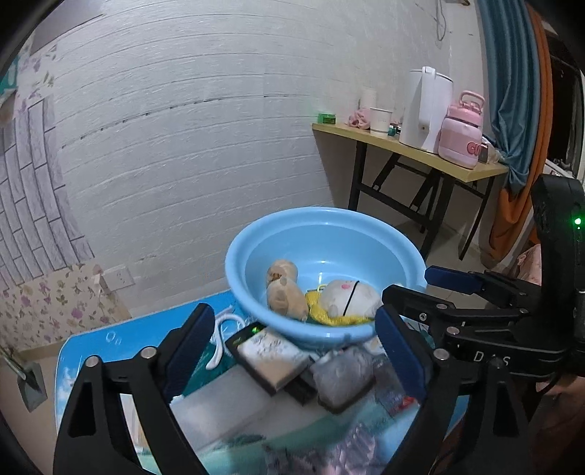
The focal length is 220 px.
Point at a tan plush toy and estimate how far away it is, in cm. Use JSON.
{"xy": [283, 291], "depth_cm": 27.6}
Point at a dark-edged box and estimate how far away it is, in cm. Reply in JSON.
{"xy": [271, 356], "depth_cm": 20.5}
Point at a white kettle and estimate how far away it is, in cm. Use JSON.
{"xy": [424, 110], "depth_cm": 35.6}
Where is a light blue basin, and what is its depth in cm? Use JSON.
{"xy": [256, 238], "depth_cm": 32.3}
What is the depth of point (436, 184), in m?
1.238
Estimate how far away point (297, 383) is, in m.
0.201
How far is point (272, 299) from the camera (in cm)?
27.2
